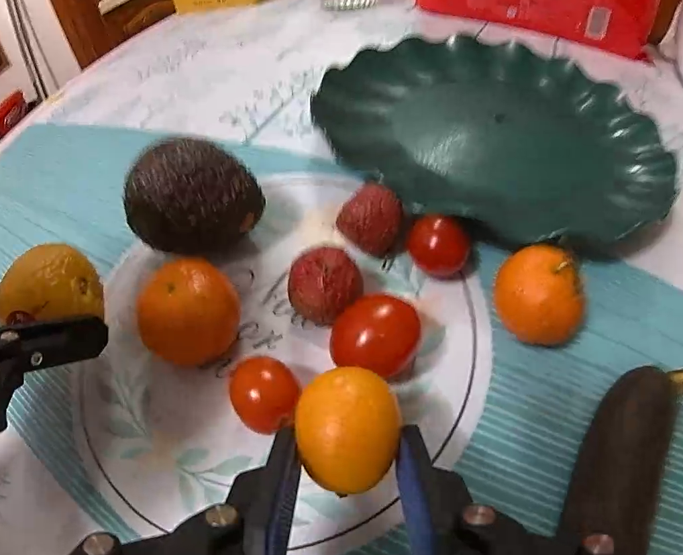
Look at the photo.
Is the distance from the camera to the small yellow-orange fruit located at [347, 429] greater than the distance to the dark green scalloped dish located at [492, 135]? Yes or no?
No.
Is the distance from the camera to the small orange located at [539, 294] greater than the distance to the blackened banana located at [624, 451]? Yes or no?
Yes.
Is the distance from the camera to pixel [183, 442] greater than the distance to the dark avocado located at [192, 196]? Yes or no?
No.
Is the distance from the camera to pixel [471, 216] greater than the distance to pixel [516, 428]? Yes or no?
Yes.
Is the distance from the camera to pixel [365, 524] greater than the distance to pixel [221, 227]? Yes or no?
No.
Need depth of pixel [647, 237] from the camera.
~19.0 cm.
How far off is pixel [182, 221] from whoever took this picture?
~17.5 cm.
